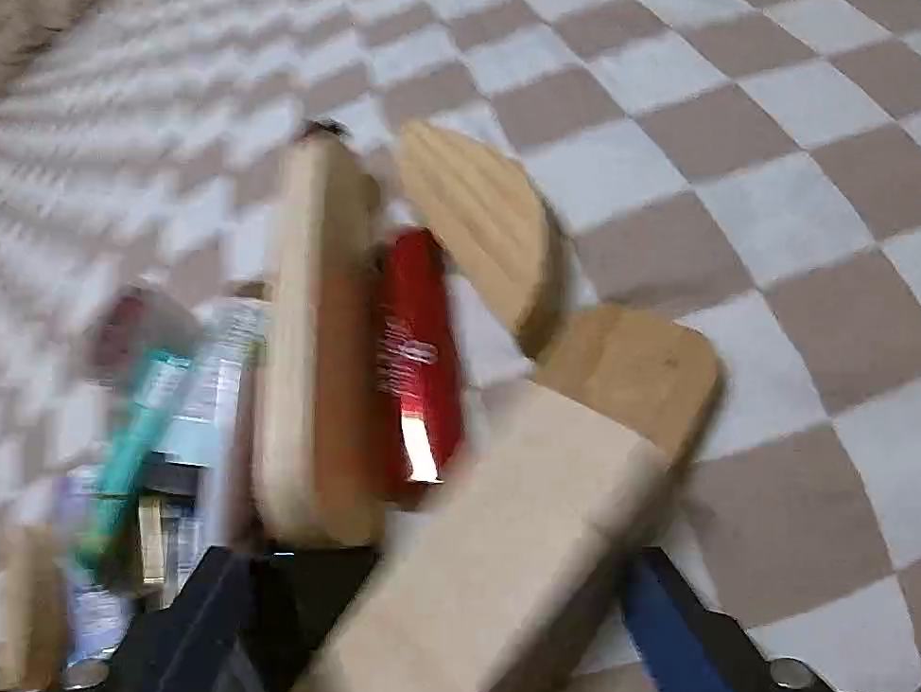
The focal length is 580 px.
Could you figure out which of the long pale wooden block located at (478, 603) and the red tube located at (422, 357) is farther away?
the red tube
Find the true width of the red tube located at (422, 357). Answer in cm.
roughly 2.2 cm
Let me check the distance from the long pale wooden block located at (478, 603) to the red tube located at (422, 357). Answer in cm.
roughly 7.0 cm
